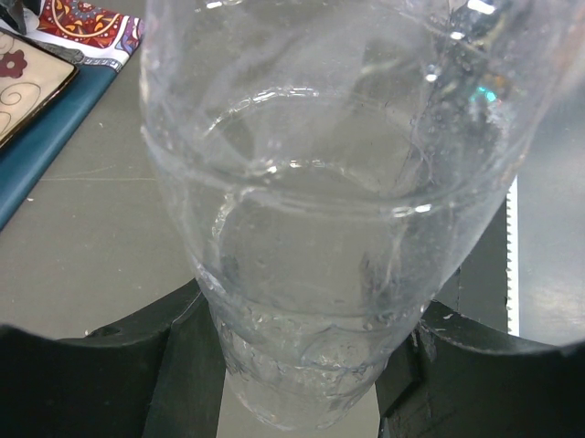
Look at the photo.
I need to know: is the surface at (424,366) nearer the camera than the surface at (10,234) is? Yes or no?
Yes.
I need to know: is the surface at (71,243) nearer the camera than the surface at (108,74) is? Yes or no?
Yes.
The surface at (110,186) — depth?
Approximately 39 centimetres.
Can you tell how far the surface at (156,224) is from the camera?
Approximately 38 centimetres.
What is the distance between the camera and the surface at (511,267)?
Approximately 39 centimetres.
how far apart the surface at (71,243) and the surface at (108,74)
Approximately 22 centimetres.
